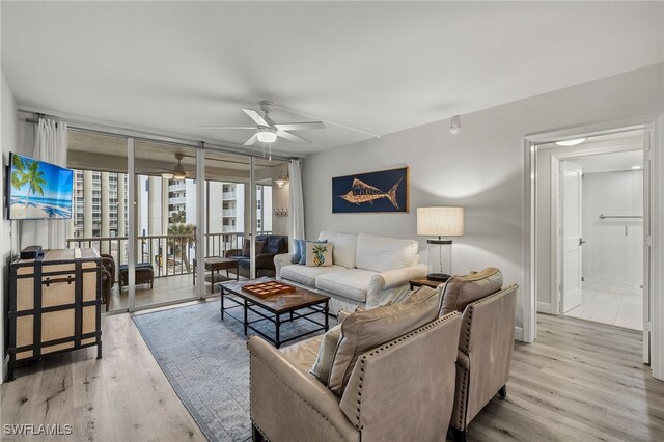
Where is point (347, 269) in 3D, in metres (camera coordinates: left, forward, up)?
(-0.21, 4.32, -0.69)

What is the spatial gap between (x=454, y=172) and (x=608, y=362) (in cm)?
228

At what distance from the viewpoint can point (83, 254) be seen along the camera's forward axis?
289 centimetres

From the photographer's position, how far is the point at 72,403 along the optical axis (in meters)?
2.08

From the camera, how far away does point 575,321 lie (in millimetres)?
3668

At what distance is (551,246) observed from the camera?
393cm

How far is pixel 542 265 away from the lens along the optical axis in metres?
4.01

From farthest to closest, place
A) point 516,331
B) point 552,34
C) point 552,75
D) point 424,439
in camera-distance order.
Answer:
point 516,331 → point 552,75 → point 552,34 → point 424,439

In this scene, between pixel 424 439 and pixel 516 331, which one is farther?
pixel 516 331

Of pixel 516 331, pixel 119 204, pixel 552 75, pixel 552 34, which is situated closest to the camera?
pixel 552 34

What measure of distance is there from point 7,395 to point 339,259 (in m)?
3.48

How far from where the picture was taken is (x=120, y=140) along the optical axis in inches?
161

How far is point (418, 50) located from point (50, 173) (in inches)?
141

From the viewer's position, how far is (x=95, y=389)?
2234mm

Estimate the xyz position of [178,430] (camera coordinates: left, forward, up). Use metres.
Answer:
(0.92, 1.82, -1.25)

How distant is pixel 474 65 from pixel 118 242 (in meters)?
4.89

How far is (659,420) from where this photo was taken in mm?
1899

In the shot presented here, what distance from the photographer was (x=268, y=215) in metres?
5.73

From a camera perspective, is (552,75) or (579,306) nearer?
(552,75)

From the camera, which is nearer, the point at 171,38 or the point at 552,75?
the point at 171,38

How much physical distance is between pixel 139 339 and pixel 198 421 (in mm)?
1711

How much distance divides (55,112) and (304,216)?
3795 millimetres

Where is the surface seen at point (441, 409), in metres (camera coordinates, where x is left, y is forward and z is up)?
(-0.54, 1.49, -0.92)
